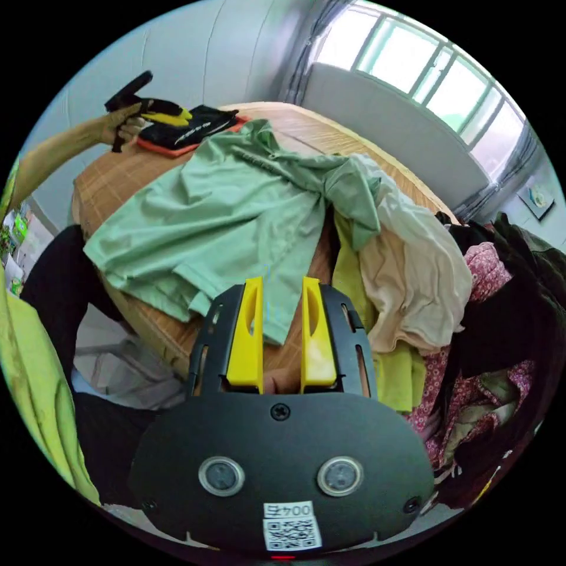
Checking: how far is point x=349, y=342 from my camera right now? 73mm
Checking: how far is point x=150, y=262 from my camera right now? 235mm
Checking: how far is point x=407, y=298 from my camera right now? 304mm
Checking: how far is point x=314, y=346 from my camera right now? 72mm
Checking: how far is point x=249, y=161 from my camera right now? 400mm
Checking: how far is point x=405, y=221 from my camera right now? 254mm
